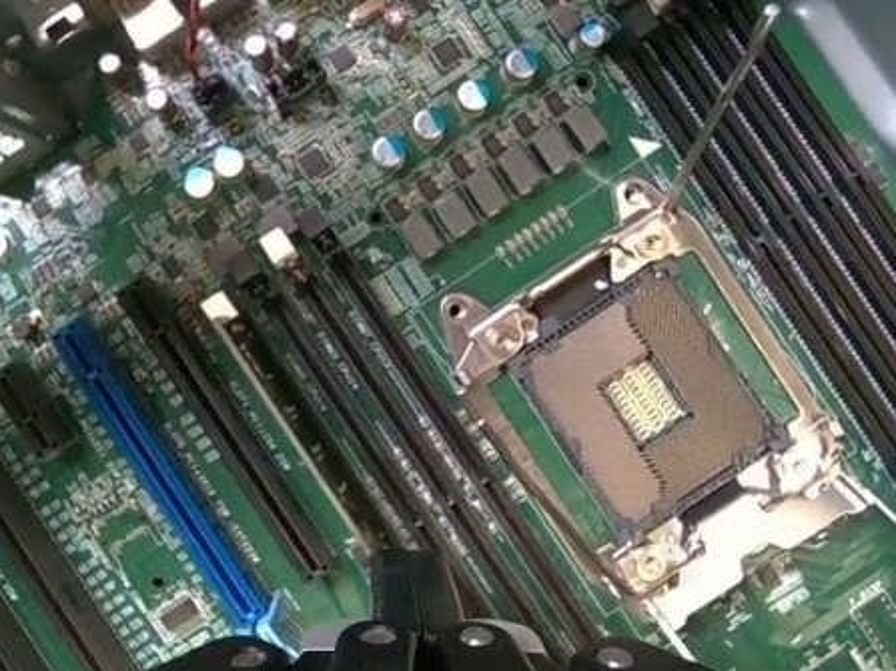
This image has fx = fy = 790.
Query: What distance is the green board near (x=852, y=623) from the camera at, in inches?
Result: 8.2 inches
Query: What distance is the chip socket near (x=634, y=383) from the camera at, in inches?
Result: 8.2 inches
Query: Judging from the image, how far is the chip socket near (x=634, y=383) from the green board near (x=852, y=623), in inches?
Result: 3.4 inches
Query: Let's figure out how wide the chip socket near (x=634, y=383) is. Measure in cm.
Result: 4.9 centimetres
